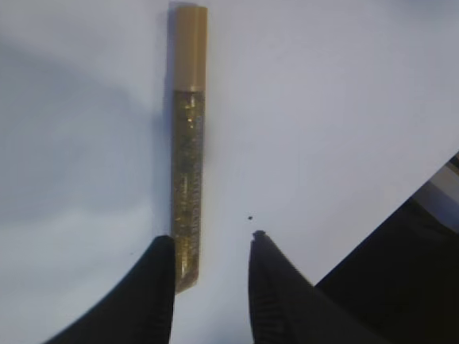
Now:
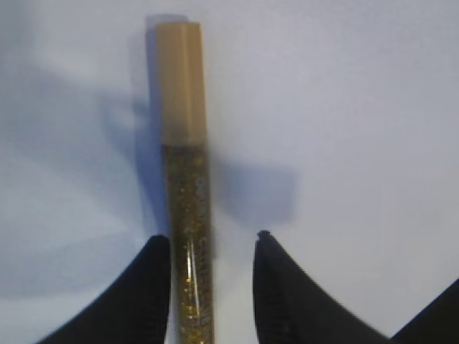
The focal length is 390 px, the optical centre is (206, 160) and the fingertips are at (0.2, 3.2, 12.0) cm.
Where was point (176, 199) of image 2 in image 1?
[181, 130]
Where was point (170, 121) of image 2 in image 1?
[181, 73]
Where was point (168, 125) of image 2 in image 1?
[179, 76]
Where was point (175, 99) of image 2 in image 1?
[185, 58]
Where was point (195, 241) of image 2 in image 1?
[191, 167]
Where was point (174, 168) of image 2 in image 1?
[181, 106]
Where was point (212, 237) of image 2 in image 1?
[203, 162]
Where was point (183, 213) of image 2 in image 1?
[185, 141]
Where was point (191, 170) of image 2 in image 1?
[193, 109]
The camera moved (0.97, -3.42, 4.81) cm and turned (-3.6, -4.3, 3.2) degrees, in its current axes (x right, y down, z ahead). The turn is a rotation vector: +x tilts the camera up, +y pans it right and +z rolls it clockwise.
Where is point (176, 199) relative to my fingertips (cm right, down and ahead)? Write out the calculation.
Match in image 1: (181, 130)
Lens distortion: small
Corrected for the turn = (181, 130) rotated by (3.6, 4.3, -3.2) degrees = (208, 106)
Disparity in y = 106 − 199 = -93 px
Pixels from centre = 106 − 160 = -54 px
Depth = (focal length × move down − pixels from centre × move ahead) ÷ disparity = (390 × (-3.42) − (-54) × 4.81) ÷ (-93) = (-1333.8 − (-259.74)) ÷ (-93) = -1074.06 ÷ (-93) = 11.5 cm
Right of the camera = (x − centre x) × depth ÷ focal length = (176 − 206) × 11.5 ÷ 390 = -0.9 cm
Down from the camera = (y − centre y) × depth ÷ focal length = (199 − 160) × 11.5 ÷ 390 = 1.1 cm
From the fingertips = (right, down, depth) − fingertips = (-0.9, 1.1, 11.5) − (0.2, 3.2, 12.0) = (-1.1, -2.1, -0.5) cm
Between the fingers? no
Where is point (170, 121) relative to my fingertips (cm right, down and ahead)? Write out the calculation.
Match in image 1: (181, 73)
Lens distortion: small
Corrected for the turn = (181, 73) rotated by (3.6, 4.3, -3.2) degrees = (205, 48)
Disparity in y = 48 − 121 = -73 px
Pixels from centre = 48 − 160 = -112 px
Depth = (focal length × move down − pixels from centre × move ahead) ÷ disparity = (390 × (-3.42) − (-112) × 4.81) ÷ (-73) = (-1333.8 − (-538.72)) ÷ (-73) = -795.08 ÷ (-73) = 10.9 cm
Right of the camera = (x − centre x) × depth ÷ focal length = (170 − 206) × 10.9 ÷ 390 = -1.0 cm
Down from the camera = (y − centre y) × depth ÷ focal length = (121 − 160) × 10.9 ÷ 390 = -1.1 cm
From the fingertips = (right, down, depth) − fingertips = (-1.0, -1.1, 10.9) − (0.2, 3.2, 12.0) = (-1.2, -4.3, -1.1) cm
Between the fingers? no
